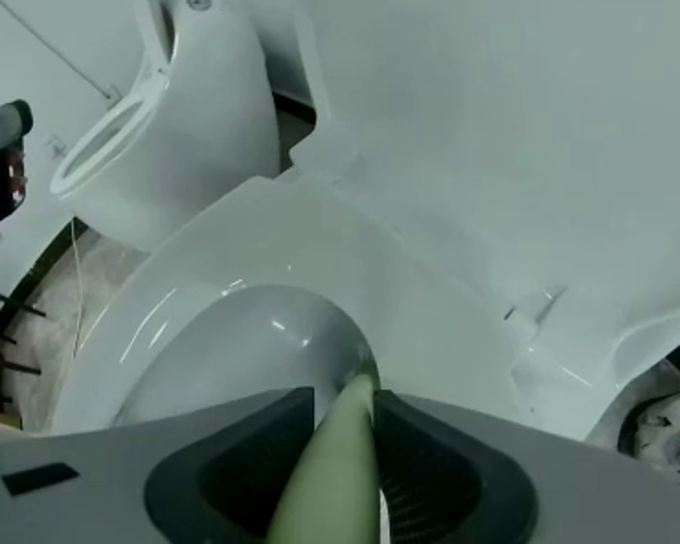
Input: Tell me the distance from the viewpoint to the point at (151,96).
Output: 52.2cm
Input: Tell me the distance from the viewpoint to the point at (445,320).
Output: 17.5cm
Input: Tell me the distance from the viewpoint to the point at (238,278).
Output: 24.7cm
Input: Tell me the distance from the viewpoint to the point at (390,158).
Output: 23.5cm
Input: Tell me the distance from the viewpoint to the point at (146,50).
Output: 56.7cm
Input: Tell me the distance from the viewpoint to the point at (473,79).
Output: 13.2cm
